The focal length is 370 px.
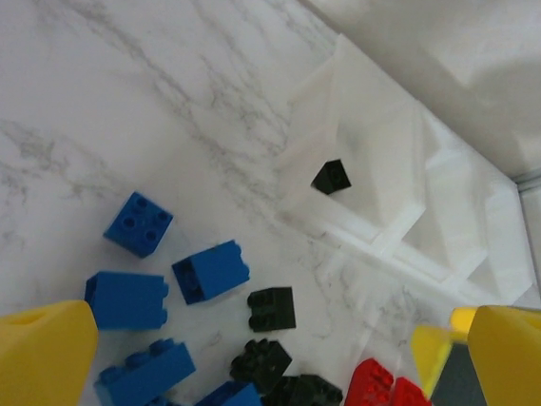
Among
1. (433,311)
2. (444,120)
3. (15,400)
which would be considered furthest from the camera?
(444,120)

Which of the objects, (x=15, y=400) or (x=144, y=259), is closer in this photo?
(x=15, y=400)

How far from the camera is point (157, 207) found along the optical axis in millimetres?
255

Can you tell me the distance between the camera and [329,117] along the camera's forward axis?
31.2 centimetres

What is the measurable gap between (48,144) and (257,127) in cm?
18.2

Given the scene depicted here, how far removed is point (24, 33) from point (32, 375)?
10.64 inches

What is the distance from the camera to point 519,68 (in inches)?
21.71

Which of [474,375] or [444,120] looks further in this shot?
[444,120]

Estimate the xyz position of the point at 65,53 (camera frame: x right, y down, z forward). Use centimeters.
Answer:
(-14.9, -10.9, 27.2)

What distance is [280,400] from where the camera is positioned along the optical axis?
257mm

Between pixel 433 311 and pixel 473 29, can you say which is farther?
pixel 473 29

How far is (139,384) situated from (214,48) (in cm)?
29.8

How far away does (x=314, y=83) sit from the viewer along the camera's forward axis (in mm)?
377

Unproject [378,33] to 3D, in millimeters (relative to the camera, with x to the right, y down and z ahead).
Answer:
(158, -246, 536)

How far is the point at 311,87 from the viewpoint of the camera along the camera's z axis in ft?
1.243

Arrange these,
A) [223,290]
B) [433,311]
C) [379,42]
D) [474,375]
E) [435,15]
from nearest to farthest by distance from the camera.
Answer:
[474,375] → [223,290] → [433,311] → [435,15] → [379,42]

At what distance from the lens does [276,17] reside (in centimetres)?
44.3

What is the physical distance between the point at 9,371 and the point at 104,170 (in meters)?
0.215

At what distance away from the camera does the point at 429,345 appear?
0.667ft

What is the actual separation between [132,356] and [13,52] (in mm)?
214

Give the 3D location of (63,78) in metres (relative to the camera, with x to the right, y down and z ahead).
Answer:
(-0.147, -0.088, 0.265)

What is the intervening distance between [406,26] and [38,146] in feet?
1.597

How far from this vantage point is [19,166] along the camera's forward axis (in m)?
0.231
